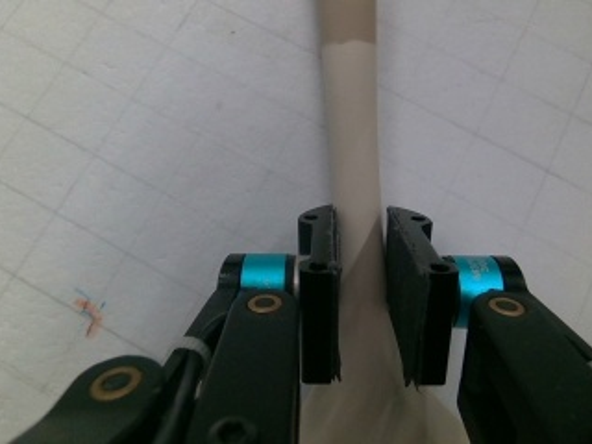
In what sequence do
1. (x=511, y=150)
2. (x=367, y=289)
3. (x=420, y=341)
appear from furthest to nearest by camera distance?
(x=511, y=150)
(x=367, y=289)
(x=420, y=341)

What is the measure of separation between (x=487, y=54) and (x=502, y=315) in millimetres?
92

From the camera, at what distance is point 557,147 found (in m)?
0.114

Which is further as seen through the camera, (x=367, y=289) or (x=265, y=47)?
(x=265, y=47)

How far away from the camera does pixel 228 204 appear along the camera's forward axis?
115 millimetres

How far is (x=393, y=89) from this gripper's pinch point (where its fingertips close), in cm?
4.9

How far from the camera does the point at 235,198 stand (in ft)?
0.377

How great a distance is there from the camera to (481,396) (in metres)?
0.066

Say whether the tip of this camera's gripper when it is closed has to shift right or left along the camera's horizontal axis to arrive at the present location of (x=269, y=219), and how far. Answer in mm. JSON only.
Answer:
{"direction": "left", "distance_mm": 24}

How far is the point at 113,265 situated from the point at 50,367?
0.030 m

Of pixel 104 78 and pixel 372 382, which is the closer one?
pixel 372 382

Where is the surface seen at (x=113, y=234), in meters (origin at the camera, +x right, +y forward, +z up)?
(-0.050, 0.115, -0.003)

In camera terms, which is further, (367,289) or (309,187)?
(309,187)

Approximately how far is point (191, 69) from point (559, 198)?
0.115m

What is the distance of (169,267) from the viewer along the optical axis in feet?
0.368

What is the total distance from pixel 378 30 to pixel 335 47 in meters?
0.016

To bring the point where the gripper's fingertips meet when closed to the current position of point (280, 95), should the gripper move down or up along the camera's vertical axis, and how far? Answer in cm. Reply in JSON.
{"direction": "up", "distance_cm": 4.5}

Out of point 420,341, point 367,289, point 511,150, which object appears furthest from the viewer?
point 511,150

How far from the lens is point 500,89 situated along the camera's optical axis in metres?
0.118

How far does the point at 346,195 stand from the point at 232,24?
0.069 meters

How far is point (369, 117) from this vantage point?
11.5 centimetres

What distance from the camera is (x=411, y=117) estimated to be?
0.117 meters

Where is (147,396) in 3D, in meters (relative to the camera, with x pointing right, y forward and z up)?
(-0.019, 0.053, -0.023)

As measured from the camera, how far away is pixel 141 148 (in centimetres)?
11.9

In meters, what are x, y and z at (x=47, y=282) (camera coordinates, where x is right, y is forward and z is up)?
(-0.067, 0.113, -0.016)

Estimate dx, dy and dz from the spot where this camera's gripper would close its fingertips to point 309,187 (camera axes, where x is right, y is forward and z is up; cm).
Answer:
(-1.3, 0.2, 1.7)

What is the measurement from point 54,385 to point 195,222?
0.181 ft
